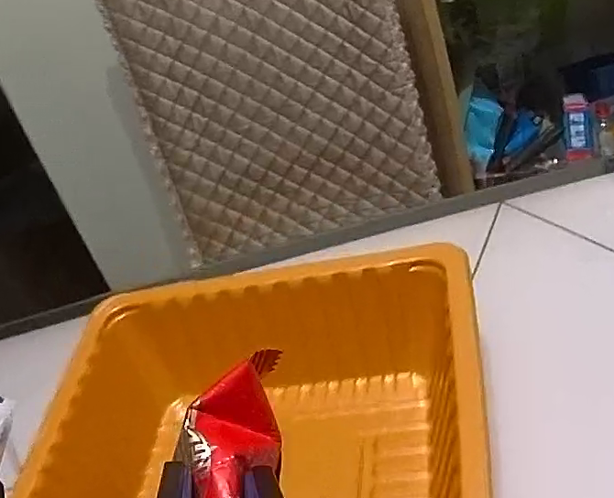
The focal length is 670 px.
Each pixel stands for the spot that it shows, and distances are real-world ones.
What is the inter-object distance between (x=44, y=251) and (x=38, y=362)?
2001 mm

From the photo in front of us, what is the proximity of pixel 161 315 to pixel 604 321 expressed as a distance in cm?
25.6

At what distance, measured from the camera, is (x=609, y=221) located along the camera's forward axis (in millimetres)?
438

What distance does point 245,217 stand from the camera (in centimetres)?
112.4

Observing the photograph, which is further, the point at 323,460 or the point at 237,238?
the point at 237,238

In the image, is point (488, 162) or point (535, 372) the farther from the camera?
point (488, 162)

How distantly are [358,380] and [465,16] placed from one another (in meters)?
0.97

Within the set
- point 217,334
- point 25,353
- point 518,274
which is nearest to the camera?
point 217,334

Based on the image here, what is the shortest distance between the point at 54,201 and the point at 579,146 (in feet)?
7.18

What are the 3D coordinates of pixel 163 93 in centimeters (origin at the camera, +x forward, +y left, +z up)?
(101.9, 21.5, 24.1)

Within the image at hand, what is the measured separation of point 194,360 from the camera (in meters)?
0.40

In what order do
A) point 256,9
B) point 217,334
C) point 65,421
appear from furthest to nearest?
point 256,9 > point 217,334 > point 65,421

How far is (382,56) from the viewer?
1.00m

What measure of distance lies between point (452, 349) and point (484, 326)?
10.2 cm

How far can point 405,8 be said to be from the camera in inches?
35.76

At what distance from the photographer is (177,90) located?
102.0 cm

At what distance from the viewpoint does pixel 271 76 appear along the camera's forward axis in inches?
39.97

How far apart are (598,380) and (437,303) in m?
0.10

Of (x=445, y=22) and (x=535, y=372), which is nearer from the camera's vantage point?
(x=535, y=372)

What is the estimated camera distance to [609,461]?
29.4 centimetres

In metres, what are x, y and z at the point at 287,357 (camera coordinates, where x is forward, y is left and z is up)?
(0.384, 0.011, -0.061)

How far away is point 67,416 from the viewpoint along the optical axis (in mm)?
327

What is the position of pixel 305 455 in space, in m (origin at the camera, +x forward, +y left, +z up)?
(0.346, -0.001, -0.107)
